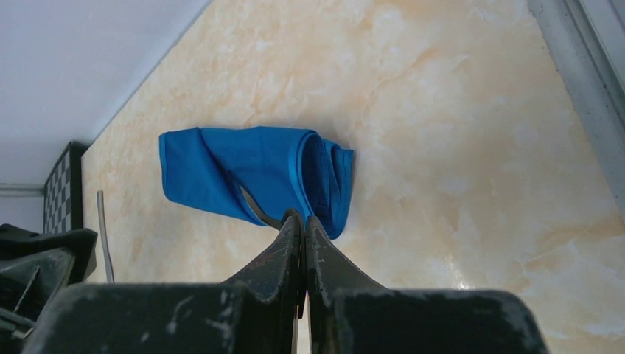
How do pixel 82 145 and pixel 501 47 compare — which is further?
pixel 82 145

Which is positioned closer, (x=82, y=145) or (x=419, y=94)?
(x=419, y=94)

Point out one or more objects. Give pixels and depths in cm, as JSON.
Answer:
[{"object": "metal rail", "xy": [582, 88], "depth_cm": 15.5}]

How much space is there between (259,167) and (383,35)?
14.4cm

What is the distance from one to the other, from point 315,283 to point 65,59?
574 mm

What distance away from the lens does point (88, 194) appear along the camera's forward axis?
2.188ft

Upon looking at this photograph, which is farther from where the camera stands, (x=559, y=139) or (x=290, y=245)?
(x=559, y=139)

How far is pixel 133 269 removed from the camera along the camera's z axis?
49.4cm

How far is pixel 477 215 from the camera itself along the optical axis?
18.2 centimetres

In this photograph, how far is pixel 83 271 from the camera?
319 millimetres

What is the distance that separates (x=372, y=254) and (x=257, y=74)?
0.207 m

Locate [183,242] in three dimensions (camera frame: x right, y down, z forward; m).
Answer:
(-0.161, 0.079, 0.396)

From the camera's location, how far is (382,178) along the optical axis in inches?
8.76

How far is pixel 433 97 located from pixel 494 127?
0.139 feet

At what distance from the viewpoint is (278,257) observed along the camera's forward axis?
9.4 centimetres

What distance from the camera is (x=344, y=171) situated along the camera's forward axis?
0.757 feet

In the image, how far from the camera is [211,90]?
0.373 meters

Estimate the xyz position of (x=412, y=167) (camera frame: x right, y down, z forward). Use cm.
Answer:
(6.5, -0.8, 20.9)
